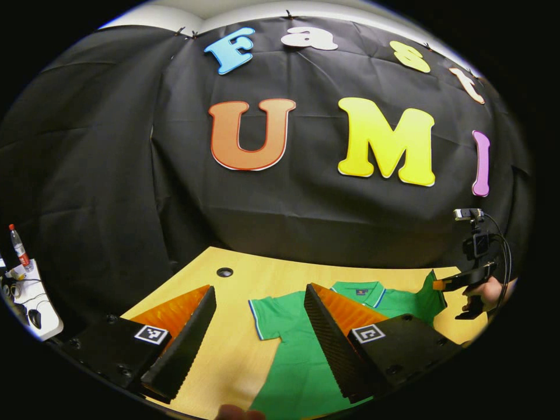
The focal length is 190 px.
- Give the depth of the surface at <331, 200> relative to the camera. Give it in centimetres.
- It's roughly 58 cm from the lens.
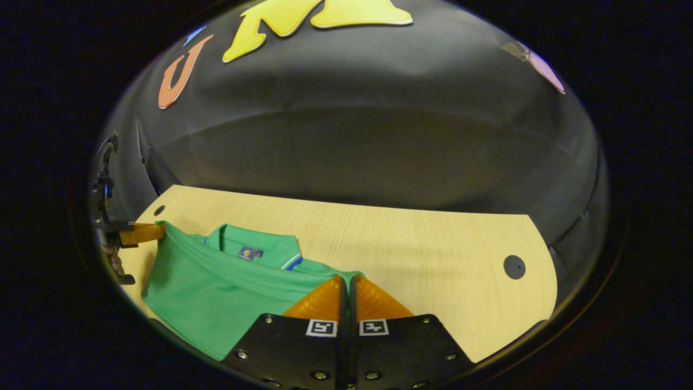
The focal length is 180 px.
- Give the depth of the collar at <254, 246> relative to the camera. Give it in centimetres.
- It's roughly 23 cm from the lens.
